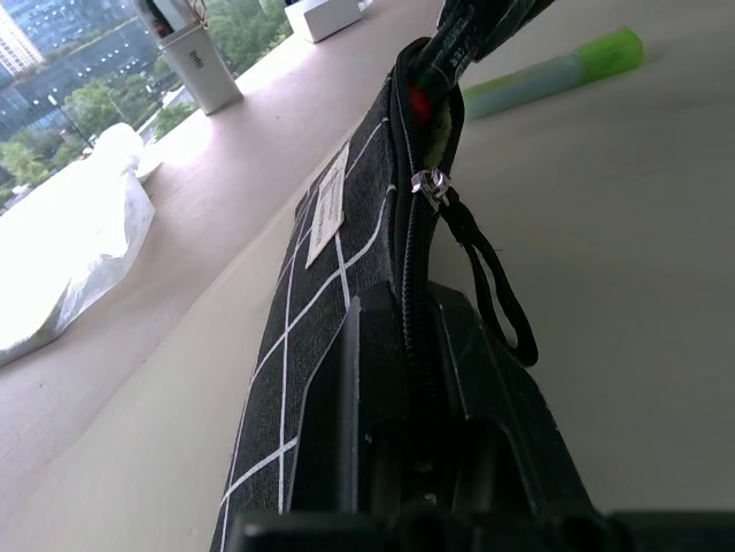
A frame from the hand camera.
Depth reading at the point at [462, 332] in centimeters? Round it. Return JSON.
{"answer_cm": 7}
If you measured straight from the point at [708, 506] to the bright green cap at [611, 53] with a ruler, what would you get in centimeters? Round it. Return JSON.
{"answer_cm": 23}
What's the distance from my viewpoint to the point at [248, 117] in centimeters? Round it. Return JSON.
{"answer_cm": 53}
